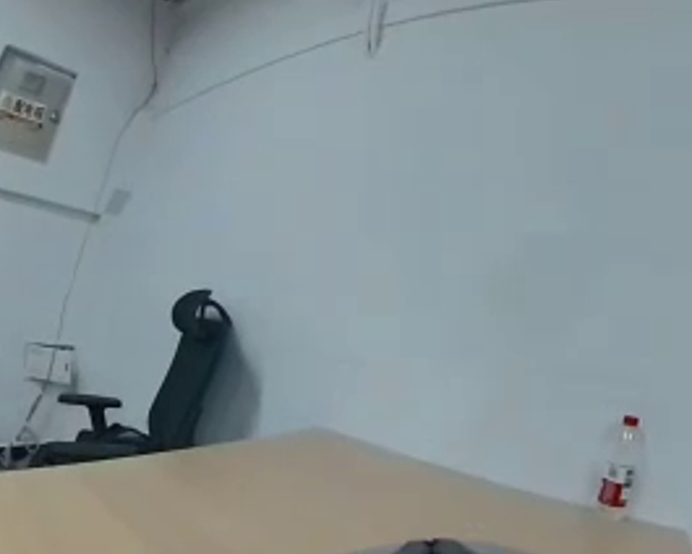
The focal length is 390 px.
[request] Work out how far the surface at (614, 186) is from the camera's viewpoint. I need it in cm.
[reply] approx. 81.2cm
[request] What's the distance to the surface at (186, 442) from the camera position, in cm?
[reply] approx. 125.3cm
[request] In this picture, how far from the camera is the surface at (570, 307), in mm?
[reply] approx. 814mm
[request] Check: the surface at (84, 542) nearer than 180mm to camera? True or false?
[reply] false
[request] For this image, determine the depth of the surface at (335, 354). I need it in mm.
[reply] approx. 1187mm
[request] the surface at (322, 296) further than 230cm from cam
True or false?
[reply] false
